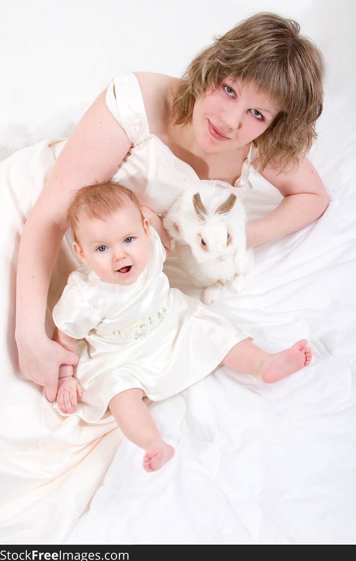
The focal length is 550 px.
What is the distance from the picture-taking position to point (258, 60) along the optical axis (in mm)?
1271

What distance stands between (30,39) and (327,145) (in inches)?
59.9

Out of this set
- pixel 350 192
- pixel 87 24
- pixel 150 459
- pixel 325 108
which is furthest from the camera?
pixel 87 24

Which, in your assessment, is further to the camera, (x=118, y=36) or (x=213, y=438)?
(x=118, y=36)

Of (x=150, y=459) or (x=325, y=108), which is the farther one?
(x=325, y=108)

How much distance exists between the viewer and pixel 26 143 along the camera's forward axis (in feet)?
6.61

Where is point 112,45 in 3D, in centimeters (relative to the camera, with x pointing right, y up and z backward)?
(-31, 113, -265)

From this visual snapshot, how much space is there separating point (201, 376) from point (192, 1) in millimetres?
2159

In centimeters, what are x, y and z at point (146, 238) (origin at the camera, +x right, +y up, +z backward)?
(-7, 10, -128)

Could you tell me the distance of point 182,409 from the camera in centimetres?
133

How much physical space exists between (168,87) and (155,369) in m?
0.78

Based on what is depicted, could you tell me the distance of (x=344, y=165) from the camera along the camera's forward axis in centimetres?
184

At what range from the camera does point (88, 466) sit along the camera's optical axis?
1257mm

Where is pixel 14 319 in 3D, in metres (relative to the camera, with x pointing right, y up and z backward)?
(-0.39, -0.09, -1.32)

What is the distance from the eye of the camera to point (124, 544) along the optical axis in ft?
3.58

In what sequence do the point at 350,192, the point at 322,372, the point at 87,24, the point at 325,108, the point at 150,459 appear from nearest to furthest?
the point at 150,459
the point at 322,372
the point at 350,192
the point at 325,108
the point at 87,24

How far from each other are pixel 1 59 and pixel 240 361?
1.92 metres

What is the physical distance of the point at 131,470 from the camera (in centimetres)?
121

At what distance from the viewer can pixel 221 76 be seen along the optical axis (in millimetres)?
1333

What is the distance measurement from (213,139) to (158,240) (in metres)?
0.29

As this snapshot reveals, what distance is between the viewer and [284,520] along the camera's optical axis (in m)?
1.09

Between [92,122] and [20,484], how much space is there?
0.88m

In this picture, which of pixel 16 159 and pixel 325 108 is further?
pixel 325 108
